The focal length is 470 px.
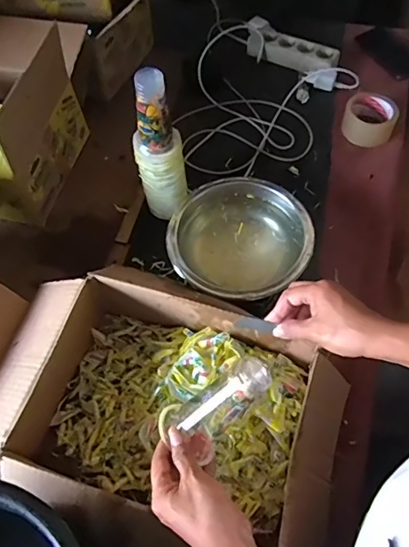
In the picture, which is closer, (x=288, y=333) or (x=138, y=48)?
(x=288, y=333)

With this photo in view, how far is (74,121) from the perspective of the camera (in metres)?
0.872

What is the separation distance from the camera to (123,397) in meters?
0.665

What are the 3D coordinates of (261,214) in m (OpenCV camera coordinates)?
(0.097, -0.100, 0.802)

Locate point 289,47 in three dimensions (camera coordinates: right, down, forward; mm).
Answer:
(183, -484, 1002)

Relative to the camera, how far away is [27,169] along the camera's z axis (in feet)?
2.511

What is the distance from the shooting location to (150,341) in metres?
0.709

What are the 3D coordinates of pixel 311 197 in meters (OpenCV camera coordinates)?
(0.197, -0.138, 0.858)

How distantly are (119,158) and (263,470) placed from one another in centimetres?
60.5

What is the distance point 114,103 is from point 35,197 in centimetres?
30.1

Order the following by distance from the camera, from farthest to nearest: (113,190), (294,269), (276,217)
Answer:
(113,190)
(276,217)
(294,269)

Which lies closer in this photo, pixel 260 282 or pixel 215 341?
pixel 215 341

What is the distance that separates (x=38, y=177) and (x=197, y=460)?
1.769ft

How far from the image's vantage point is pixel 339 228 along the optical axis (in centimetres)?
81.6

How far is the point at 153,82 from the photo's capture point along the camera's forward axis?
2.069ft

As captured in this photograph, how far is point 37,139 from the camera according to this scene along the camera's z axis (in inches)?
30.40

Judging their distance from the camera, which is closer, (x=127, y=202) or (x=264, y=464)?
(x=264, y=464)

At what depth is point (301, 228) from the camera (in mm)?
768

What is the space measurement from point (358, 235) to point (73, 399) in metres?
0.531

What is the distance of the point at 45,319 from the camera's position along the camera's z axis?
64.6 centimetres

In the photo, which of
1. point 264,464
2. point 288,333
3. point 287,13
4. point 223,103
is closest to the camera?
point 288,333

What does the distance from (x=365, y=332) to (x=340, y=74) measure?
0.684 meters

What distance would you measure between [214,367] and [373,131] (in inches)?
22.19
